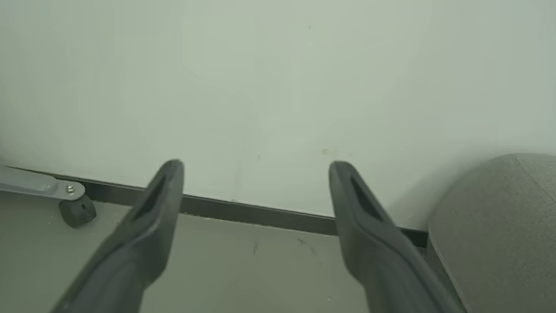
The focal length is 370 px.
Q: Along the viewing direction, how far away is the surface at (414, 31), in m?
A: Approximately 0.557 m.
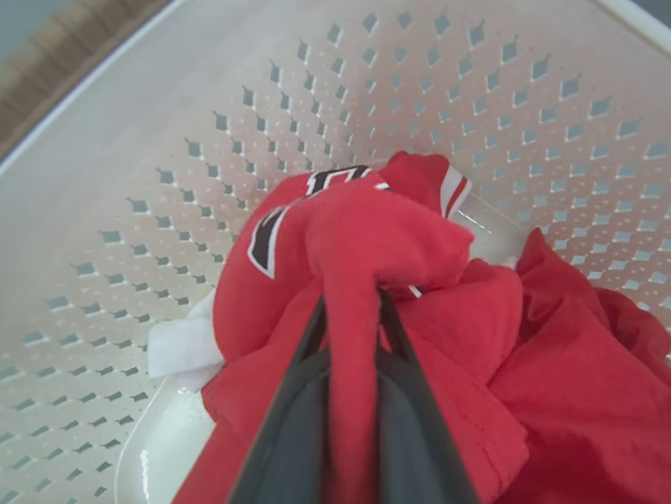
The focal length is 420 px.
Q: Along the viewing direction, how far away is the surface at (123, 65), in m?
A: Approximately 0.099 m.
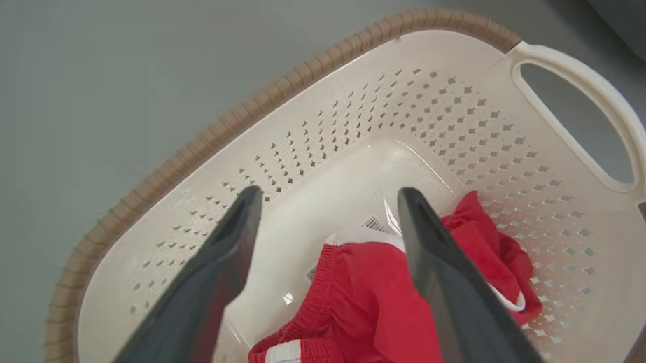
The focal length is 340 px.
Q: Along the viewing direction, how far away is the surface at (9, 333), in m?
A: Approximately 0.281 m.
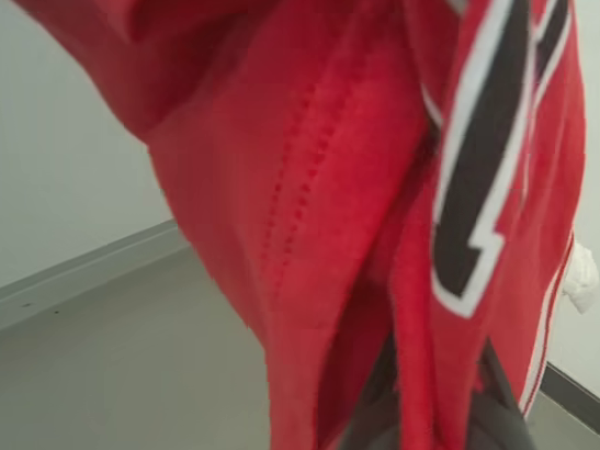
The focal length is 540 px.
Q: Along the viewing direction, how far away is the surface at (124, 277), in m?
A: Approximately 0.790 m.
